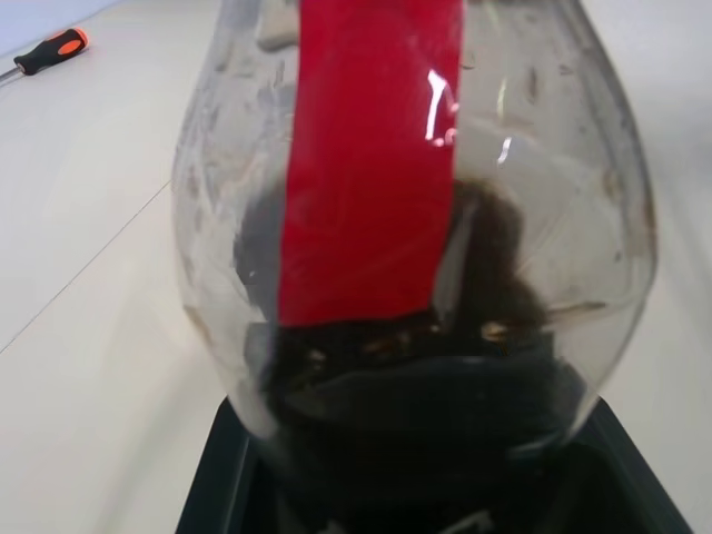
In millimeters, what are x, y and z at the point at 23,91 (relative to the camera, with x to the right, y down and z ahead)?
(-348, -189, 453)

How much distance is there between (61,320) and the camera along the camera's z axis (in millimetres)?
213

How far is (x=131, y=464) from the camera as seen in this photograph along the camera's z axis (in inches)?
6.20

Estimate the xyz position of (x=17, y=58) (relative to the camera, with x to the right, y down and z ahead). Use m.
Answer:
(-0.376, -0.238, 0.481)

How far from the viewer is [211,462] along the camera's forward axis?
0.210 feet

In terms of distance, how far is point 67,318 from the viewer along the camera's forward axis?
0.701ft

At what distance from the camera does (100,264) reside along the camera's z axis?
241mm

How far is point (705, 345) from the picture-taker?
0.17m

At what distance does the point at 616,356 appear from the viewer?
6.77 inches

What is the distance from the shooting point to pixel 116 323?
0.21 m

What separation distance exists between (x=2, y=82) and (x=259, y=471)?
1.985ft

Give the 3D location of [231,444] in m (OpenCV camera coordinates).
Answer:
(-0.019, 0.026, 0.066)

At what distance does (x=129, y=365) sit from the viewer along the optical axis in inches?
7.44

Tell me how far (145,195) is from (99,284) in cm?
7.9
